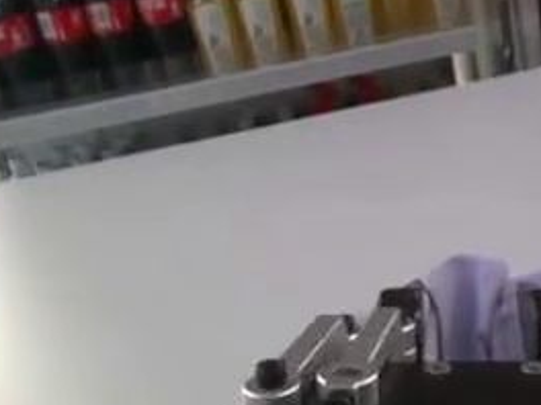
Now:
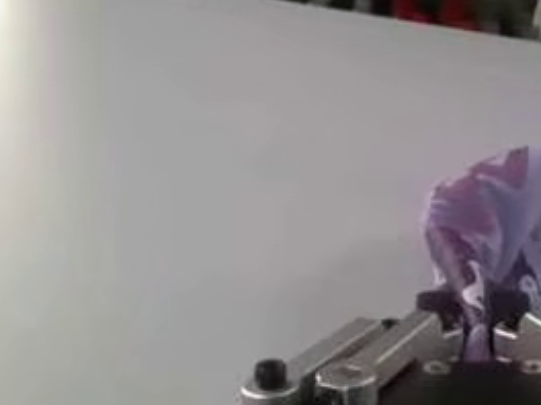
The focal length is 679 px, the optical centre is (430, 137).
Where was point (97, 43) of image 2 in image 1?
out of view
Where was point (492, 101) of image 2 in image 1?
[346, 167]
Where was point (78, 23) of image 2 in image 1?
out of view
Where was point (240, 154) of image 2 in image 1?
[104, 295]
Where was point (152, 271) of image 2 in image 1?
out of view
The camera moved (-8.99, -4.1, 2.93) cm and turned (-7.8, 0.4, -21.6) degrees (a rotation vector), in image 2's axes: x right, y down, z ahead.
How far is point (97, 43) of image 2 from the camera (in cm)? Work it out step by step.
Match in image 1: out of view, so can't triangulate
Estimated depth ≈ 38.5 cm
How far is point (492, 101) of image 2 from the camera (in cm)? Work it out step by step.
Match in image 1: (346, 167)
Lens distortion: small
Without the rotation = (346, 167) rotated by (7.8, -0.4, 21.6) degrees = (353, 42)
Shift in x = 353 - 492 = -139 px
Pixels from centre = 353 - 430 = -77 px
Depth = (focal length * move right - pixels from centre * move ahead) / shift = (679 * (-8.99) - (-77) * 2.93) / (-139) = (-6104.21 - (-225.61)) / (-139) = -5878.6 / (-139) = 42.3 cm
